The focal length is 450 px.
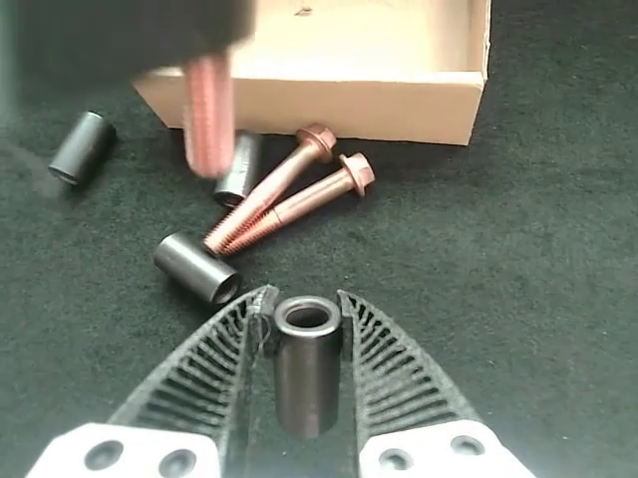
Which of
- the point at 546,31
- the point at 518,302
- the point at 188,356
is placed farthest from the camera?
the point at 546,31

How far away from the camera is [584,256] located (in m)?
0.190

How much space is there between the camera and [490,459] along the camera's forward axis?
7.4 cm

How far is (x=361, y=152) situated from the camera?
0.231m

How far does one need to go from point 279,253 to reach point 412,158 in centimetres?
8.1

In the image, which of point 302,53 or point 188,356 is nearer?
point 188,356

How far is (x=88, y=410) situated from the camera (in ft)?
0.648

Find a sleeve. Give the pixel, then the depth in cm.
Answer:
(306, 371), 11.8 cm

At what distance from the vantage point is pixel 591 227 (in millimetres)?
195

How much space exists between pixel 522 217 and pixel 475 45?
8.8 cm

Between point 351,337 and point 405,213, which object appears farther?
point 405,213

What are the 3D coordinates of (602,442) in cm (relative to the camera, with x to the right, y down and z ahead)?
(10.2, 7.5, 16.0)

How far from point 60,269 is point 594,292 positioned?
247 mm

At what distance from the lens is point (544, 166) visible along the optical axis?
0.694 feet

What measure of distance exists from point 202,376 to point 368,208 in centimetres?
14.0

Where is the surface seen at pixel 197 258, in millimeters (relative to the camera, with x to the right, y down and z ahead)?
(-52, 12, 204)

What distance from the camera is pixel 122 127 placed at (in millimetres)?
268

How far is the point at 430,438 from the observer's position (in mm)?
78
